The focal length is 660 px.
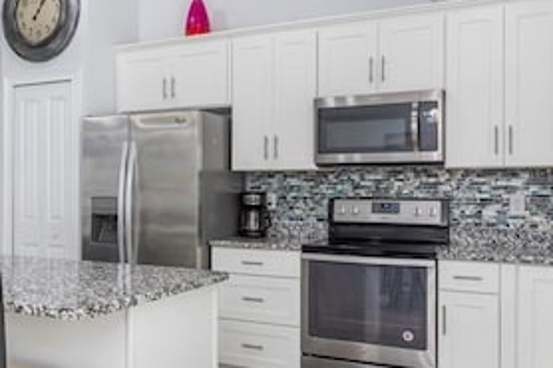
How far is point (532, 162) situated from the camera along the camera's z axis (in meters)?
3.64

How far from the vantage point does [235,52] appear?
425 centimetres

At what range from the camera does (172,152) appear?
398 centimetres

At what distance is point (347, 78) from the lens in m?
4.00

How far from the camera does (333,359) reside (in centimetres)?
375

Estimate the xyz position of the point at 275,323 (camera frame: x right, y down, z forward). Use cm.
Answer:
(-2, 81, 390)

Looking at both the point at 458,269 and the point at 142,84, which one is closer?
the point at 458,269

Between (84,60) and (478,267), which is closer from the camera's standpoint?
(478,267)

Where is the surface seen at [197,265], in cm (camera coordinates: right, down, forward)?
(-48, 49, 394)

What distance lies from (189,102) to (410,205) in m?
1.55

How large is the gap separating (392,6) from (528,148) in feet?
4.19

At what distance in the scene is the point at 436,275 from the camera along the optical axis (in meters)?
3.53

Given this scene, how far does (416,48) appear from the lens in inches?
151

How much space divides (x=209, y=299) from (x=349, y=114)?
68.6 inches

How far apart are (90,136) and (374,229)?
190 centimetres

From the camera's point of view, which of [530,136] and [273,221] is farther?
[273,221]

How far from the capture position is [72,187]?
4.39m

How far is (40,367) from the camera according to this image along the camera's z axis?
220 cm

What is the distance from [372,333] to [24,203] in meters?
2.59

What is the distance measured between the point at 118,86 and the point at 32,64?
633 millimetres

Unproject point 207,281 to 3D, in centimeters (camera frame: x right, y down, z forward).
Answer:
(-26, 35, 238)
